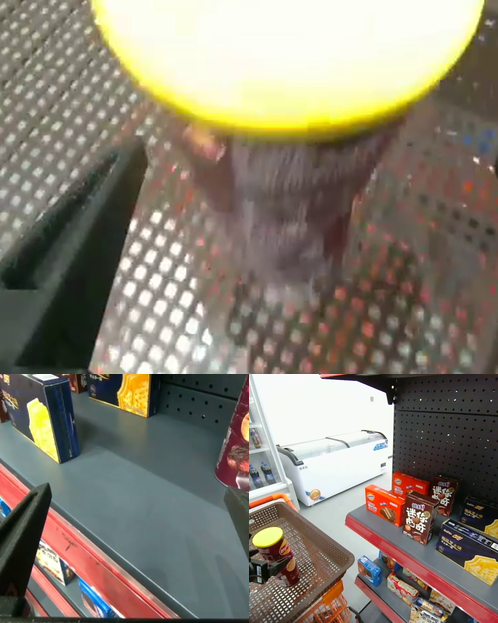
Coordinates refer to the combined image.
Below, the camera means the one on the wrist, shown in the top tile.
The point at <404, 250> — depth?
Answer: 285 millimeters.
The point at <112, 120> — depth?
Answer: 346 millimeters.
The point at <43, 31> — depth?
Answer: 375 millimeters.
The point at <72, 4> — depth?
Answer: 381 millimeters.
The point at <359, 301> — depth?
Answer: 276 millimeters.
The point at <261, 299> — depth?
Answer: 284 millimeters.
